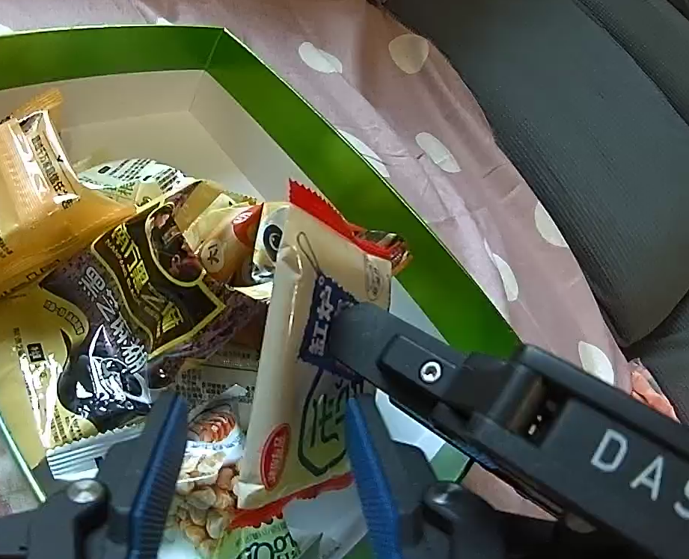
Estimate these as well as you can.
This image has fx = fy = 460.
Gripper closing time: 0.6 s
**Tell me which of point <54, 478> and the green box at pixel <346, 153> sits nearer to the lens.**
The nearer one is point <54, 478>.

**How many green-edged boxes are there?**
One

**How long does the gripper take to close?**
0.6 s

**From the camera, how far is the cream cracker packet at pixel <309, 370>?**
It's about 0.119 m away.

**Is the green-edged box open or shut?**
The green-edged box is open.

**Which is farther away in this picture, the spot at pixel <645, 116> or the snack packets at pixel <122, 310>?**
The spot at pixel <645, 116>.

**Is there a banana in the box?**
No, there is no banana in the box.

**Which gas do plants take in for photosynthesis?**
Carbon dioxide

